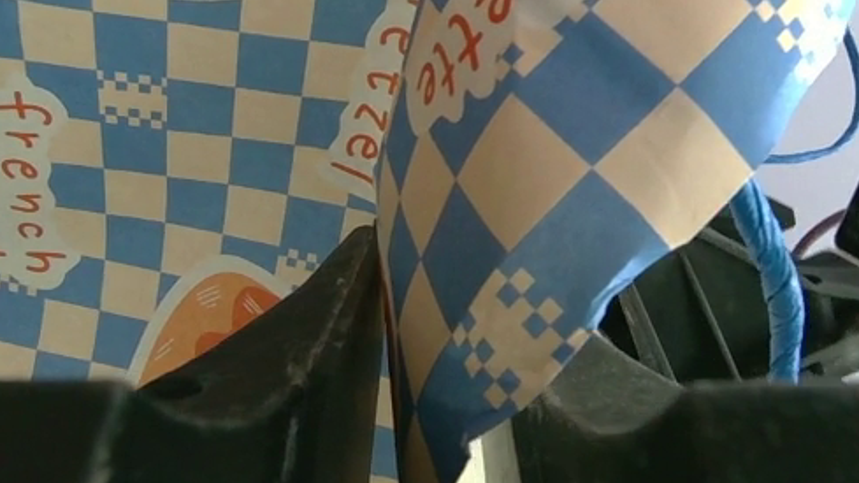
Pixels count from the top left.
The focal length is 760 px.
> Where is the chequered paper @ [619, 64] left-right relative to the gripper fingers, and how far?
0.021 meters right
